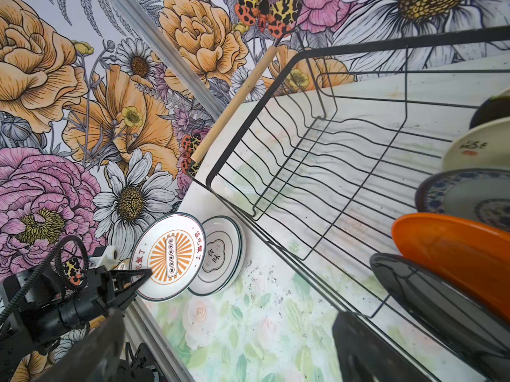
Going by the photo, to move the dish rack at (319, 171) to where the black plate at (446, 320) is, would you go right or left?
Right.
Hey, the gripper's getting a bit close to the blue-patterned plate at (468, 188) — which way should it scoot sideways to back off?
Left.
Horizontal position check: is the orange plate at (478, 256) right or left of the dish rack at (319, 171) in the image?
Right.
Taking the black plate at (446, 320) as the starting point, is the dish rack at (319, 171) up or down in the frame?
Up.
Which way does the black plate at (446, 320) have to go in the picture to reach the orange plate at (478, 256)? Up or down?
Up.
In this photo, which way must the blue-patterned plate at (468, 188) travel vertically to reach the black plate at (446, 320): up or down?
Down.
